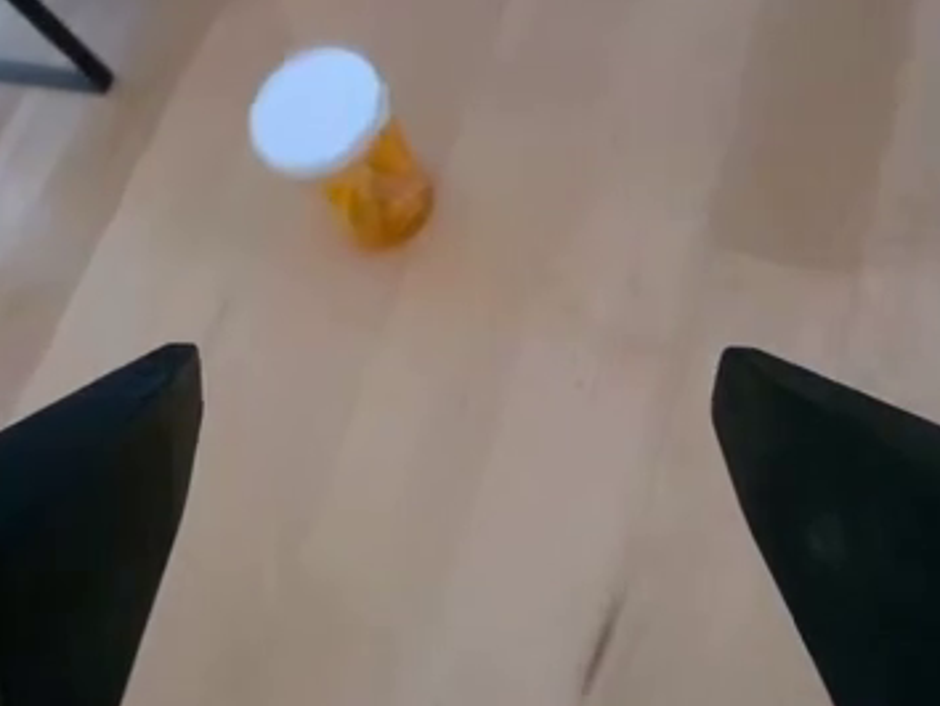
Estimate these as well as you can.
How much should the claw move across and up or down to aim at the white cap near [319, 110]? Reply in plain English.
For a straight-on approach to the white cap near [319, 110], shift the end effector 0.029 m to the left and 0.004 m up.
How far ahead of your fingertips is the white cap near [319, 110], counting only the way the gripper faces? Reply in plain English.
To be level with the white cap near [319, 110], the gripper must still advance 0.175 m.
